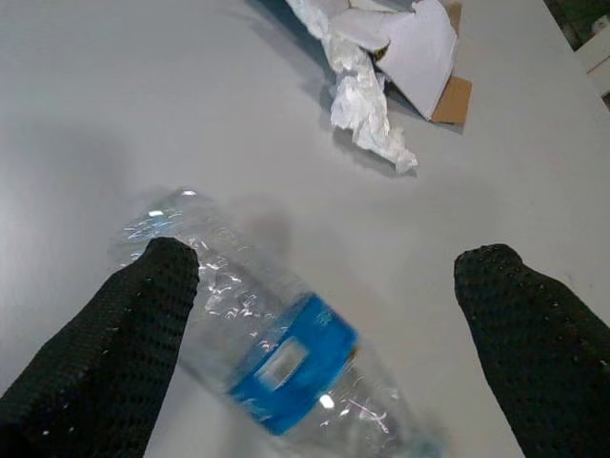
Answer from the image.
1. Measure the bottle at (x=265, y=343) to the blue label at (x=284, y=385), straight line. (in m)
0.019 meters.
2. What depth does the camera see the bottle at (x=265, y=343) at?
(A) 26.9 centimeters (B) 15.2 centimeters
(B) 15.2 centimeters
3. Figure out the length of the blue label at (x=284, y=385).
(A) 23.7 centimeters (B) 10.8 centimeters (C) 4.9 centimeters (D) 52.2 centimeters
(C) 4.9 centimeters
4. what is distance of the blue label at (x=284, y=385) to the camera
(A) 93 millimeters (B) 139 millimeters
(B) 139 millimeters
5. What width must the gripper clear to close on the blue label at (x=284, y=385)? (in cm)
2.4 centimeters.
